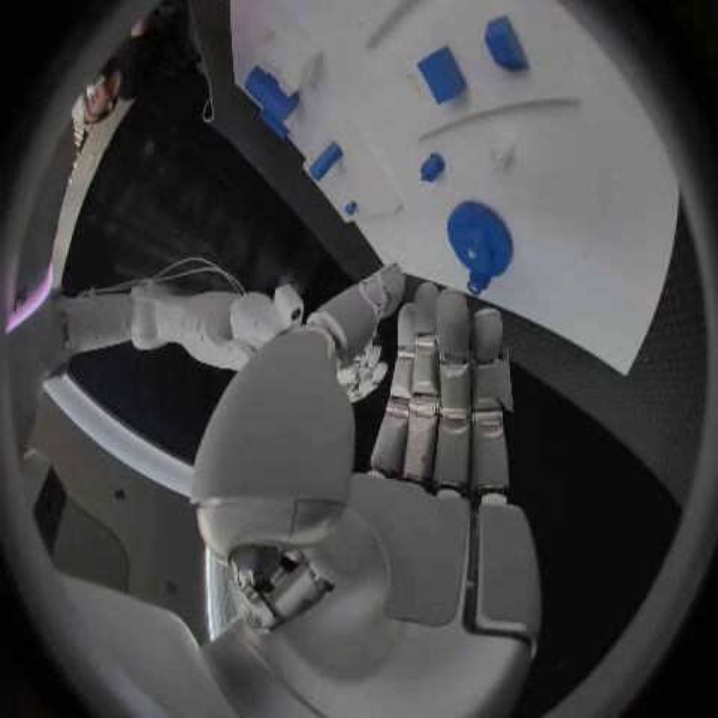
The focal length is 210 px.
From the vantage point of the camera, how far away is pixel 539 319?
6.05 inches

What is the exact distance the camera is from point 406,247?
267mm

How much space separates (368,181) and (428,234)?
3.29 inches

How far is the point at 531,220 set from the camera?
0.320ft

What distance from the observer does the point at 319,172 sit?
0.17 metres

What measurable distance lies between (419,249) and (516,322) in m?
0.14

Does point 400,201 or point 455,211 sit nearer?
point 455,211

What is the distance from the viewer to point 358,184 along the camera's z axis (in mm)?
214

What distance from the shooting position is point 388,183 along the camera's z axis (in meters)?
0.18

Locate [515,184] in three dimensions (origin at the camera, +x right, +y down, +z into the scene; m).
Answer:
(0.098, -0.089, 0.090)

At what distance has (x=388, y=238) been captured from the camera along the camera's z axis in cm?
28.2

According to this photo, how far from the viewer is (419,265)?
10.88 inches

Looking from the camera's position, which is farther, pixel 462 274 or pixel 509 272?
pixel 462 274

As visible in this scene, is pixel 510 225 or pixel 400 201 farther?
pixel 400 201

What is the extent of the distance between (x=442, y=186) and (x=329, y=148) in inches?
4.65

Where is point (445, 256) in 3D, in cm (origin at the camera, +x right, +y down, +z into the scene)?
(9.7, -9.7, 21.5)

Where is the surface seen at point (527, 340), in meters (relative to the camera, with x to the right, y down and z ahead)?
(0.195, -0.019, 0.194)

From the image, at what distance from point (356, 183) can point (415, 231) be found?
85mm

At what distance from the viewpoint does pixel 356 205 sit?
25.0cm

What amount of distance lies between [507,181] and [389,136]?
0.10 m

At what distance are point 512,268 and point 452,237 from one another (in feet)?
0.19
